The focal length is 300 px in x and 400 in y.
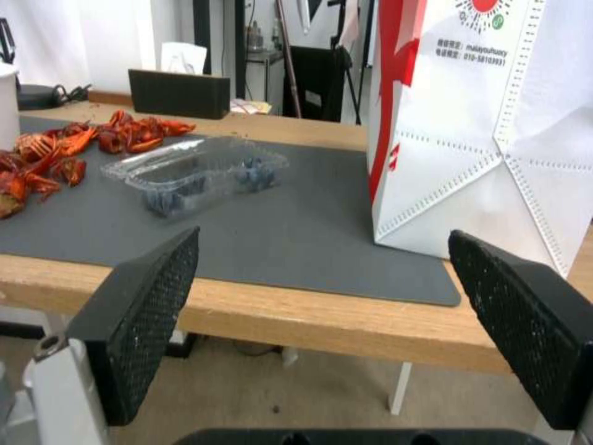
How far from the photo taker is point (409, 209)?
310 mm

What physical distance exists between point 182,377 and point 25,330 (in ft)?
2.265

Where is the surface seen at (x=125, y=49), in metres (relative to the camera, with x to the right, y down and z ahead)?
(-0.455, -0.348, 0.794)

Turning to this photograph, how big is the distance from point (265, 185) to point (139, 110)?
50.8 centimetres

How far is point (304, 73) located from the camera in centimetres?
266.0

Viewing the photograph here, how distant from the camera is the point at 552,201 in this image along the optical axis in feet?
0.887

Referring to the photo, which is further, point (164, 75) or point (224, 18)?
point (224, 18)

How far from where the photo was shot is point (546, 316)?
0.245 feet

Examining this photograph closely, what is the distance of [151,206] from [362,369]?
1066mm

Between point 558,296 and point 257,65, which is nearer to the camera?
point 558,296

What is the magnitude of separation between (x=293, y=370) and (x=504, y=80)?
1091mm

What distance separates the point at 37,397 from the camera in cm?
6.1

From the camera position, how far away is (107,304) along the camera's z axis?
79 millimetres

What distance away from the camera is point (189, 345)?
121.6 centimetres

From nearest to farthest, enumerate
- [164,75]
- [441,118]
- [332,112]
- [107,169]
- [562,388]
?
[562,388], [441,118], [107,169], [164,75], [332,112]

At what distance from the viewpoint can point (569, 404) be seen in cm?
7.0

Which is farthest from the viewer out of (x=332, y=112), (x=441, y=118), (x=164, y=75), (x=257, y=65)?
(x=332, y=112)

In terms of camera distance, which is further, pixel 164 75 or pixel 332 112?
pixel 332 112

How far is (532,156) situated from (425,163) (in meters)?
0.088

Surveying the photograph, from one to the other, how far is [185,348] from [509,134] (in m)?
1.202

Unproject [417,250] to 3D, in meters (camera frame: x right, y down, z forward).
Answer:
(0.130, 0.021, 0.324)

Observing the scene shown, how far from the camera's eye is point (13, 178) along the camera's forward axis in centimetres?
33.5

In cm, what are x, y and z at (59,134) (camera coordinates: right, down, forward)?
(-42.0, -11.9, 52.9)
